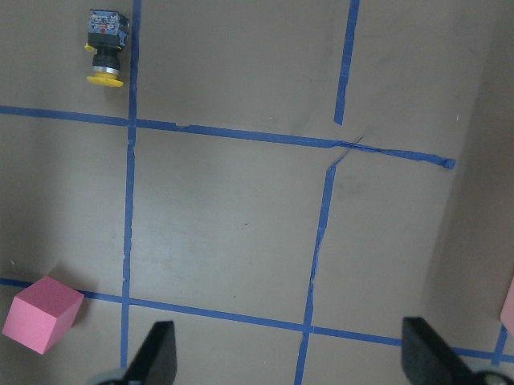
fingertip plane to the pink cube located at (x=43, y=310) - 0.27m.
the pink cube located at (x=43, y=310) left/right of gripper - Left.
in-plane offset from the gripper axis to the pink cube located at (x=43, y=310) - Left: 0.27m, down: 0.11m.
